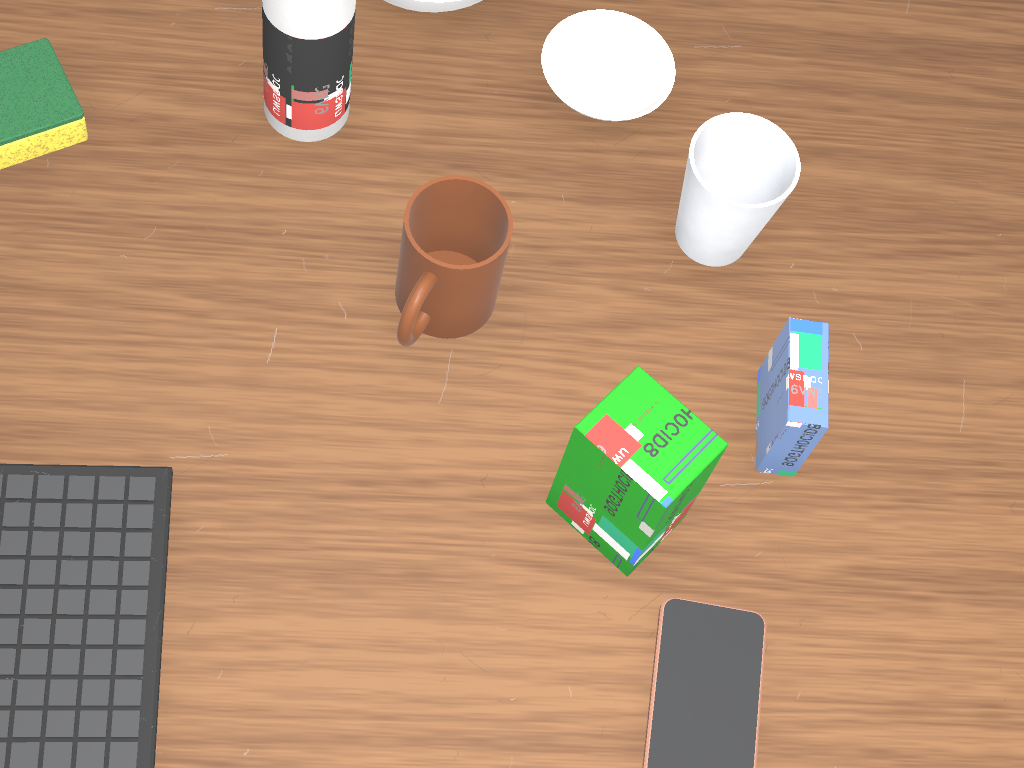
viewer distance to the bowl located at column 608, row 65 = 1263 mm
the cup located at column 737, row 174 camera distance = 1188 mm
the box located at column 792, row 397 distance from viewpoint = 1066 mm
